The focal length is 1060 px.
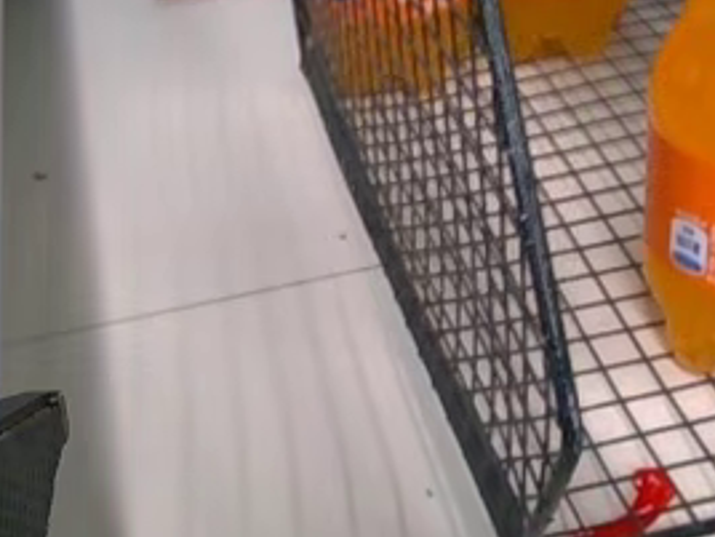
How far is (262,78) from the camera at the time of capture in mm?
434

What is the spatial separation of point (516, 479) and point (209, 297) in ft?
0.407

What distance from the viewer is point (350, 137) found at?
0.380m

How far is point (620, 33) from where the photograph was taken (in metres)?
0.421

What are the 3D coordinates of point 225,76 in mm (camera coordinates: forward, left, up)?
(439, 54, 78)

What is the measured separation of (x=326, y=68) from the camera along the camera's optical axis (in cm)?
41.2

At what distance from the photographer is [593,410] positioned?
273 millimetres

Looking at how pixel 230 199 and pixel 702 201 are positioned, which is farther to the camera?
pixel 230 199

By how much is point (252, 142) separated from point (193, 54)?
0.080 meters

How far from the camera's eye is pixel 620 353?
11.35 inches

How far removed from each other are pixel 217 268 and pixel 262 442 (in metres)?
0.081

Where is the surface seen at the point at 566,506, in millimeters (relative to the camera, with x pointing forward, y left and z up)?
(249, -49, -56)

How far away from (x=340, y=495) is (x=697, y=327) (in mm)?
102

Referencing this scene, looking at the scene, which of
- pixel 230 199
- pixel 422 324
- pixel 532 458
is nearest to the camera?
pixel 532 458

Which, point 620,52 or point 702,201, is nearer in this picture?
point 702,201

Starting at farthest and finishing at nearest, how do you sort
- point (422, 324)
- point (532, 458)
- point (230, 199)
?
1. point (230, 199)
2. point (422, 324)
3. point (532, 458)

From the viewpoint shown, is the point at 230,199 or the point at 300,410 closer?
the point at 300,410

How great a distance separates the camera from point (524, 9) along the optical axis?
0.398 m

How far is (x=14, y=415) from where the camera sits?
9.3cm

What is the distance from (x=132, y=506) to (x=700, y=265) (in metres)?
0.153

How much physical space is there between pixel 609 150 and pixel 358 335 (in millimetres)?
117

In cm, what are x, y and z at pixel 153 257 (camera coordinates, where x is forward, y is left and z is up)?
(34.5, 6.6, 0.3)

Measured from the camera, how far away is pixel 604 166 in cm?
35.7
